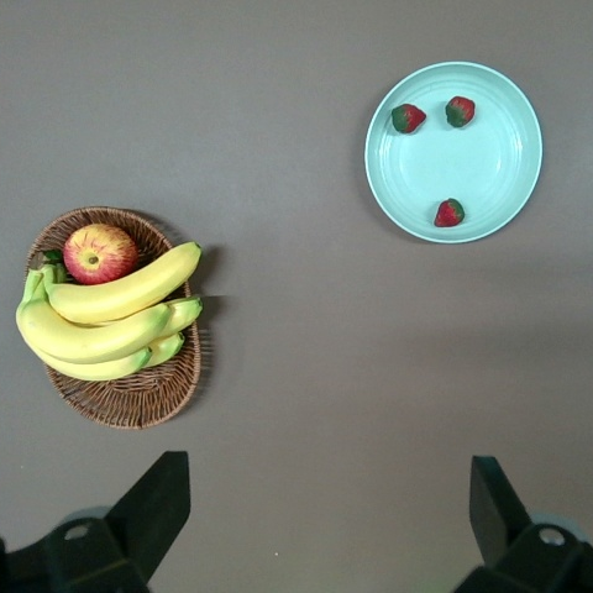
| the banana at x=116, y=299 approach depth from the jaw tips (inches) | 14.2 |
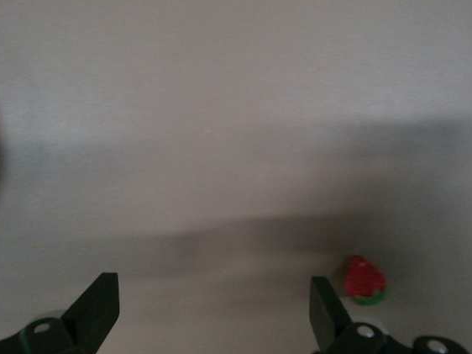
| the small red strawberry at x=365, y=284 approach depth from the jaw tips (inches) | 3.2 |
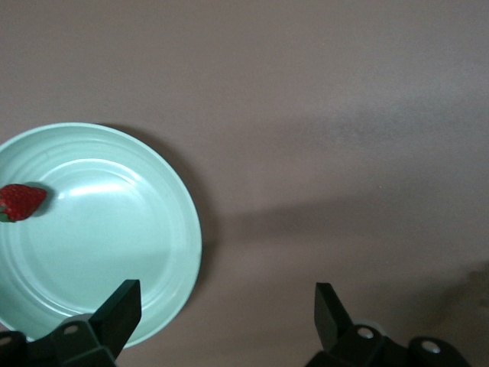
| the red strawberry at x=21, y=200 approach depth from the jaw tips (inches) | 3.1 |
